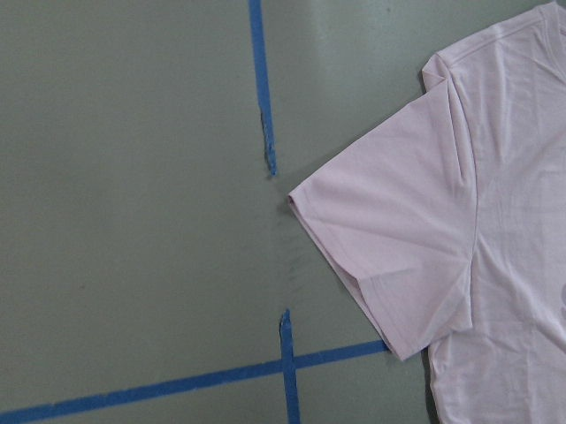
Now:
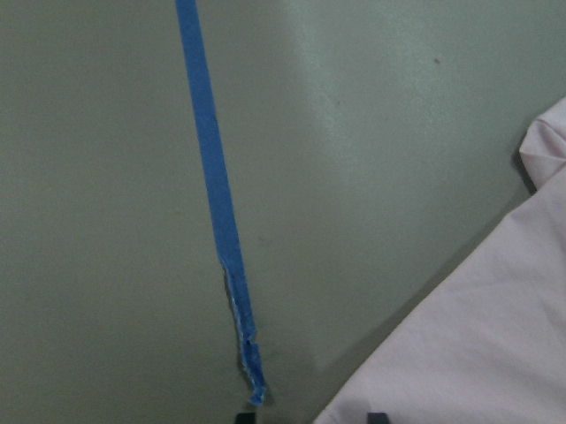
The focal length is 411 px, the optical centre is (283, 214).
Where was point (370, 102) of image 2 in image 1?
[347, 29]
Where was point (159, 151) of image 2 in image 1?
[230, 40]
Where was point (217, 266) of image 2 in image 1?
[257, 108]
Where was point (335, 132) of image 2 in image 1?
[325, 44]
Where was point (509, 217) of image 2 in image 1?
[409, 105]
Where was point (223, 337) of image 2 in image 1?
[258, 143]
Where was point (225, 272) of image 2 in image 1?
[261, 111]
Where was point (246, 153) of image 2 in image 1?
[276, 48]
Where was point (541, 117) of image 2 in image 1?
[438, 52]
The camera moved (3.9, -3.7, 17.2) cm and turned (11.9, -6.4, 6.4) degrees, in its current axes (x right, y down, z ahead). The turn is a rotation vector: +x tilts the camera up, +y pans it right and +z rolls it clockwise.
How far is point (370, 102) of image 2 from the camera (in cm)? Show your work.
Same point in image 1: (347, 29)
Lens distortion: small
Corrected for the turn = (347, 29) rotated by (-11.9, 6.4, -6.4) degrees = (373, 113)
Shift in y = 113 - 102 = 11 px
Pixels from centre = 113 - 214 = -101 px
Depth = (focal length * move down - pixels from centre * move ahead) / shift = (411 * (-3.7) - (-101) * 17.2) / 11 = (-1520.7 - (-1737.2)) / 11 = 216.5 / 11 = 19.7 cm
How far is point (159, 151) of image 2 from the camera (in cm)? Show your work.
Same point in image 1: (230, 40)
Lens distortion: small
Corrected for the turn = (230, 40) rotated by (-11.9, 6.4, -6.4) degrees = (265, 139)
Shift in x = 265 - 159 = 106 px
Pixels from centre = 265 - 283 = -18 px
Depth = (focal length * move right - pixels from centre * move ahead) / shift = (411 * 3.9 - (-18) * 17.2) / 106 = (1602.9 - (-309.6)) / 106 = 1912.5 / 106 = 18.0 cm
